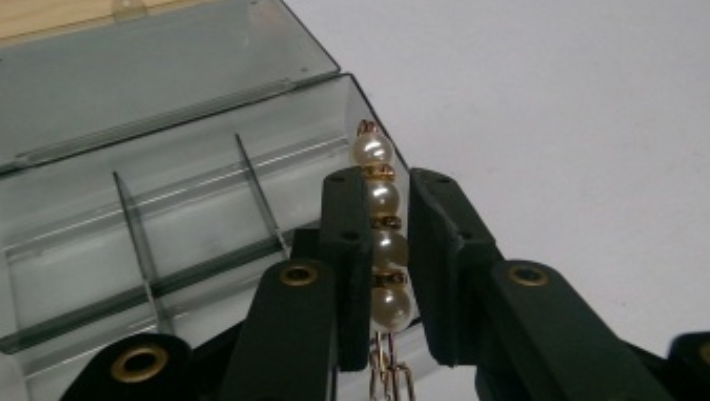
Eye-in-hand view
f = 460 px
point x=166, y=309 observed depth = 205 mm
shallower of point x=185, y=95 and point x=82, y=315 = point x=82, y=315
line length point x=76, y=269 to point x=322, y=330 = 192 mm
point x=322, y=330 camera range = 62 mm
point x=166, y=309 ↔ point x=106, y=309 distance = 26 mm
